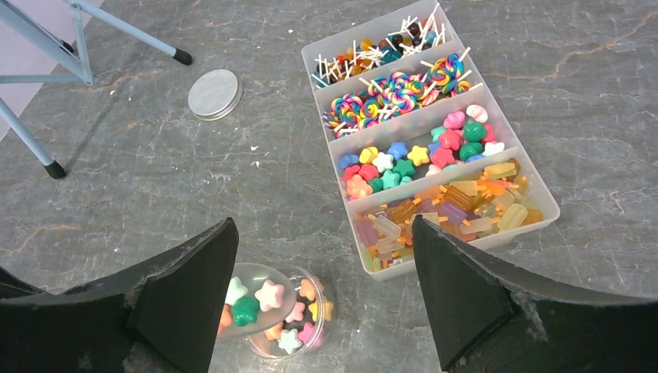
The grey round lid disc at x=216, y=89 lies to the gripper's left.
The forward offset of the grey round lid disc at x=216, y=89 from the gripper's fingertips along the gripper's pointing direction is 34.0 centimetres.
In the gripper's forward direction, the gap from the tips to the translucent scoop at x=252, y=272 measures 3.9 centimetres.
Lining my fingers up with the translucent scoop at x=252, y=272 takes a sideways move of 6.0 centimetres left.
